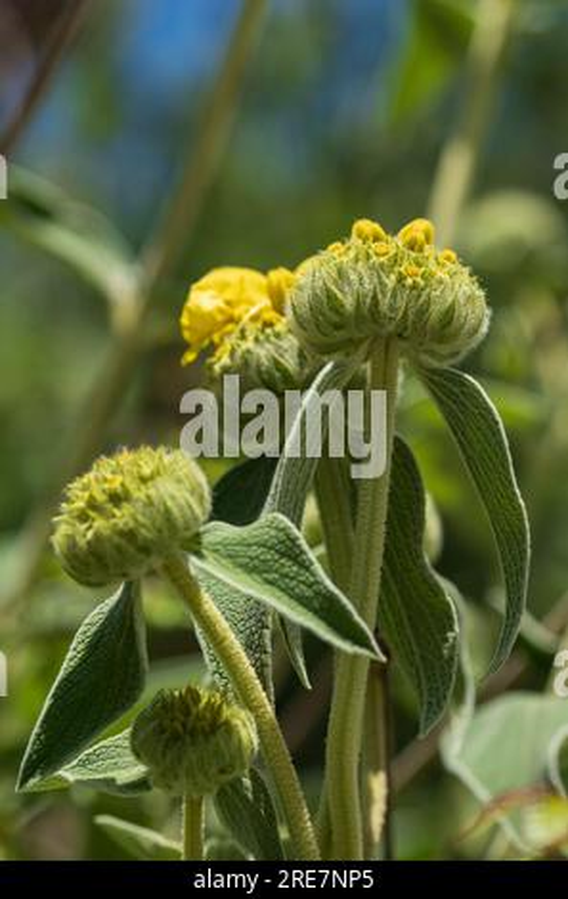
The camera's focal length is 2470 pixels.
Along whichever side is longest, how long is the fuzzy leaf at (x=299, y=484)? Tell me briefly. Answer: close to 6.3cm
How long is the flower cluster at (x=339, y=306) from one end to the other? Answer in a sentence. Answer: I'd say 6.1cm.
